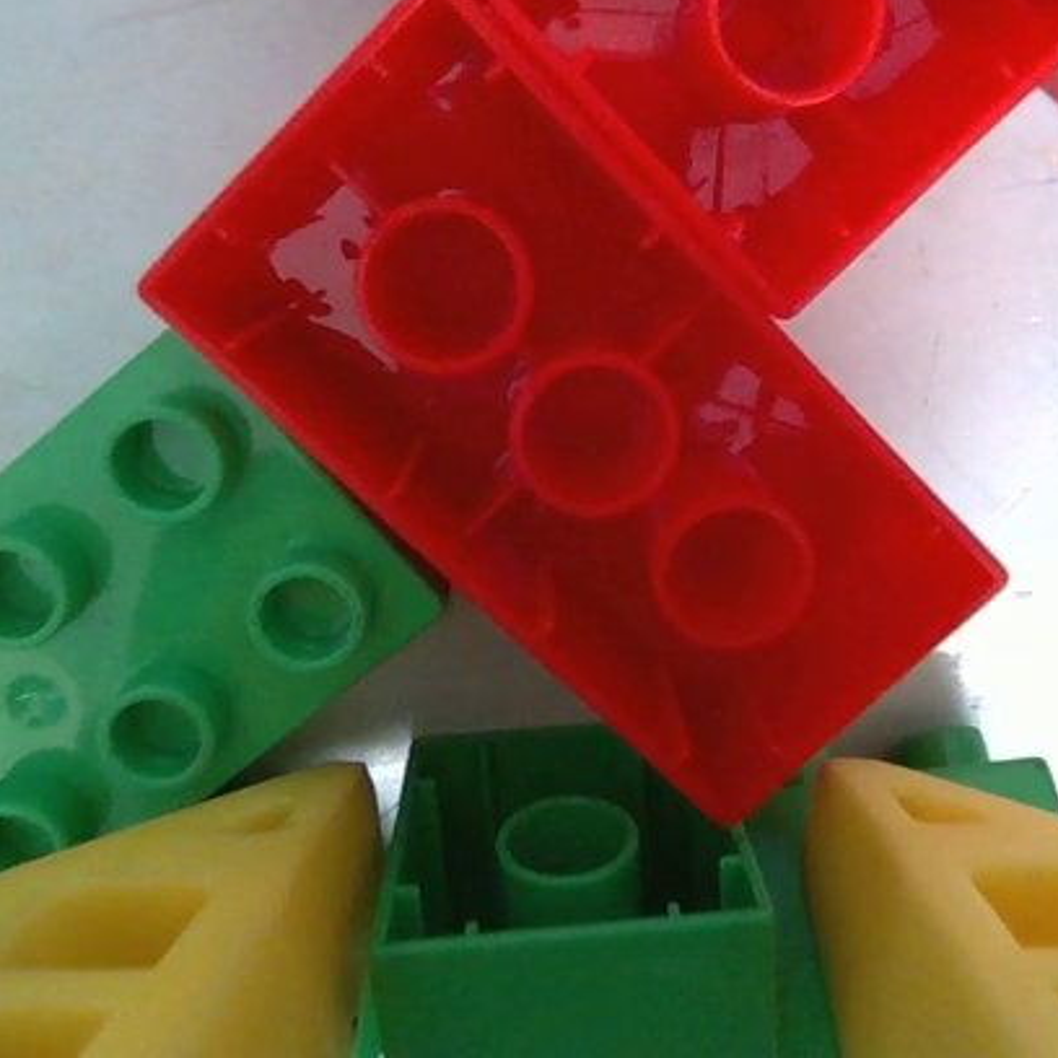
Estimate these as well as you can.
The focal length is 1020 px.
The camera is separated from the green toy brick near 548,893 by 0.083 meters.
